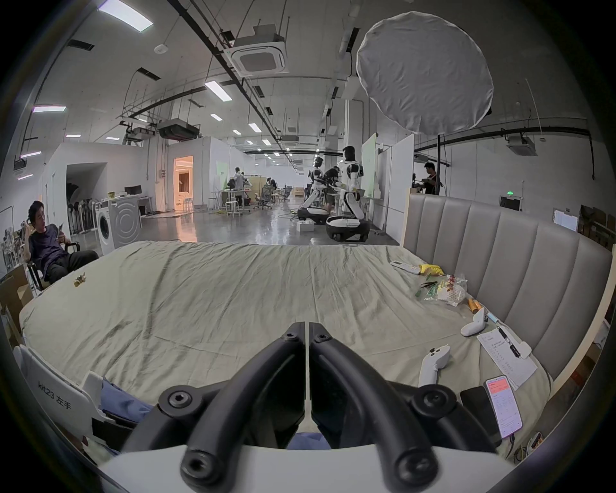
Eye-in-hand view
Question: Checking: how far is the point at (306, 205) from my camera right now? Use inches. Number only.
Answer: 161.7

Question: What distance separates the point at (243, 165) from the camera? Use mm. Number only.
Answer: 6542

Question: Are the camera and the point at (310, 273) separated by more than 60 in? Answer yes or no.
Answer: no

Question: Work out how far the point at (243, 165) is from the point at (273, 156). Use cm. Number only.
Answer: 128.0

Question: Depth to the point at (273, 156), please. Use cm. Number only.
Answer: 653.1

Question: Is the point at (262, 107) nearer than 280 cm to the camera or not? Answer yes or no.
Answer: no

